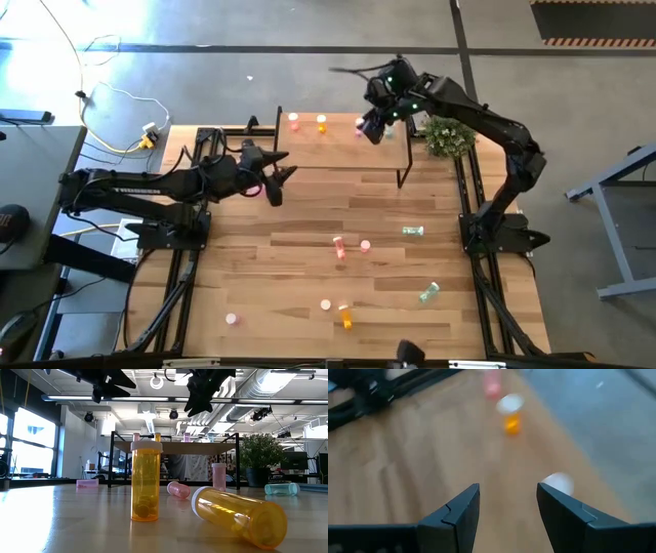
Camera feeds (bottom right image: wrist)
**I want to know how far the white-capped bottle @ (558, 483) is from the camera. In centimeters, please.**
16.4

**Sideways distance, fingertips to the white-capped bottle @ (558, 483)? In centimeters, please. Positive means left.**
-5.2

